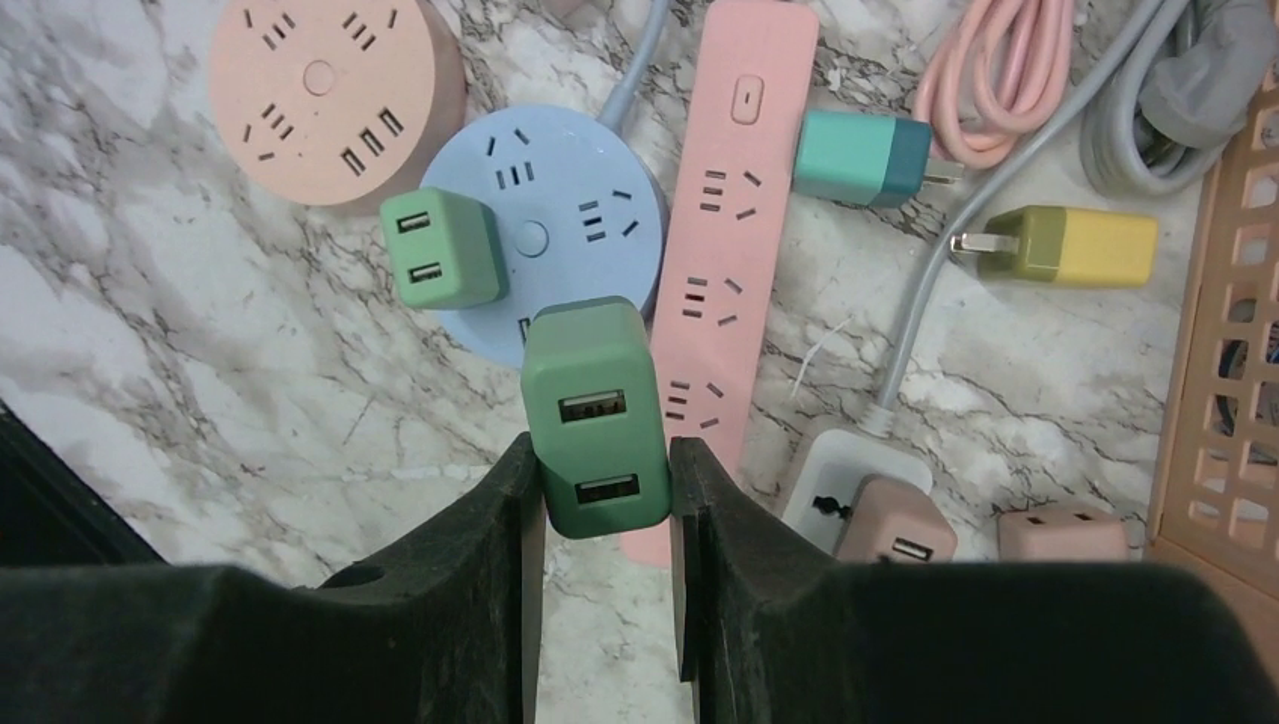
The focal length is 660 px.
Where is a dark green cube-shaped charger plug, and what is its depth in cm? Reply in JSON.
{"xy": [588, 377], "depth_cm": 12.2}
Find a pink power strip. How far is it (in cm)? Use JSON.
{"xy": [757, 52], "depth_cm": 24.9}
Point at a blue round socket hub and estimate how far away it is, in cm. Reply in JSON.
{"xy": [534, 159], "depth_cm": 26.5}
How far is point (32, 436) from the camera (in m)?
0.35
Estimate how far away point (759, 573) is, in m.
0.07
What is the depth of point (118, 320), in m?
0.34
